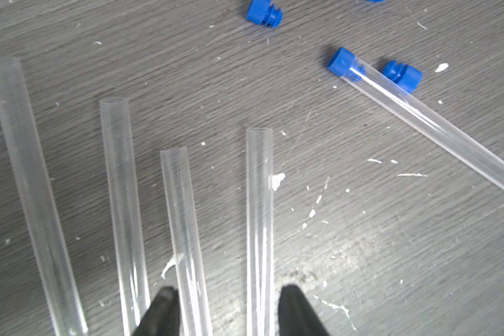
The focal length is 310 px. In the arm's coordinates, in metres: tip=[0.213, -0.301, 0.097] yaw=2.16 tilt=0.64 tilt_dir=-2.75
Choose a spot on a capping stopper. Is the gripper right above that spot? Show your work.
Capping stopper: at (342, 61)
Going straight down, the gripper lands at: (198, 249)
Gap right in the image ≈ 0.086 m
Gap up in the image ≈ 0.104 m
Image right, in the arm's axes = (cos(yaw), sin(yaw)) = (cos(2.16), sin(2.16)) = (-0.556, 0.831)
Image up, in the arm's axes = (-sin(yaw), cos(yaw)) = (-0.831, -0.556)
Move = gap right × image right + gap up × image up = 0.086 × (-0.556, 0.831) + 0.104 × (-0.831, -0.556) = (-0.134, 0.014) m
Goal = tip + move = (0.213, -0.301) + (-0.134, 0.014) = (0.079, -0.287) m
Distance to move = √((-0.134)² + 0.014²) = 0.135 m
Lined up (within 0.02 m)? 0.135 ≥ 0.02, so no
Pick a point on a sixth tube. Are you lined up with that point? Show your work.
Sixth tube: at (439, 130)
Going straight down, the gripper lands at: (198, 249)
Gap right in the image ≈ 0.159 m
Gap up in the image ≈ 0.067 m
Image right, in the arm's axes = (cos(yaw), sin(yaw)) = (cos(2.16), sin(2.16)) = (-0.556, 0.831)
Image up, in the arm's axes = (-sin(yaw), cos(yaw)) = (-0.831, -0.556)
Move = gap right × image right + gap up × image up = 0.159 × (-0.556, 0.831) + 0.067 × (-0.831, -0.556) = (-0.144, 0.095) m
Goal = tip + move = (0.213, -0.301) + (-0.144, 0.095) = (0.069, -0.206) m
Distance to move = √((-0.144)² + 0.095²) = 0.173 m
Lined up (within 0.02 m)? 0.173 ≥ 0.02, so no
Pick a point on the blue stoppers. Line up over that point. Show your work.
Blue stoppers: at (263, 9)
Going straight down, the gripper lands at: (198, 249)
Gap right in the image ≈ 0.037 m
Gap up in the image ≈ 0.131 m
Image right, in the arm's axes = (cos(yaw), sin(yaw)) = (cos(2.16), sin(2.16)) = (-0.556, 0.831)
Image up, in the arm's axes = (-sin(yaw), cos(yaw)) = (-0.831, -0.556)
Move = gap right × image right + gap up × image up = 0.037 × (-0.556, 0.831) + 0.131 × (-0.831, -0.556) = (-0.129, -0.042) m
Goal = tip + move = (0.213, -0.301) + (-0.129, -0.042) = (0.084, -0.343) m
Distance to move = √((-0.129)² + (-0.042)²) = 0.136 m
Lined up already (within 0.02 m)? 0.136 ≥ 0.02, so no
